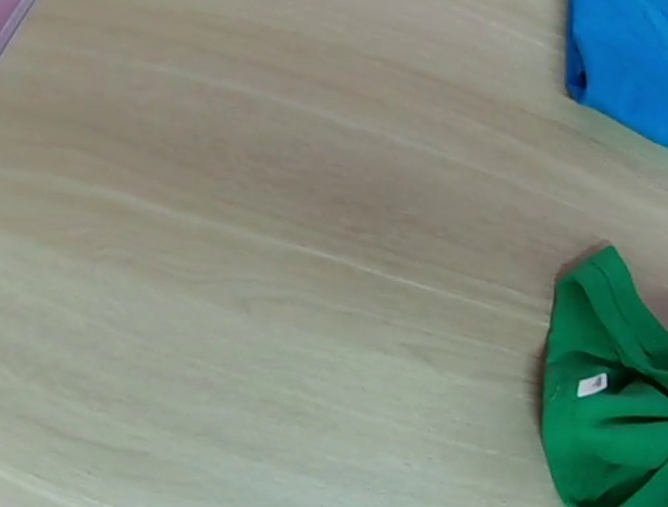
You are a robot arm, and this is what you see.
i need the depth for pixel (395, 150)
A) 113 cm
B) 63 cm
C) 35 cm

C)

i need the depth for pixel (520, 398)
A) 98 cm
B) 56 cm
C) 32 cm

C)

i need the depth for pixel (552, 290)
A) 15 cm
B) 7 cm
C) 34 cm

C)

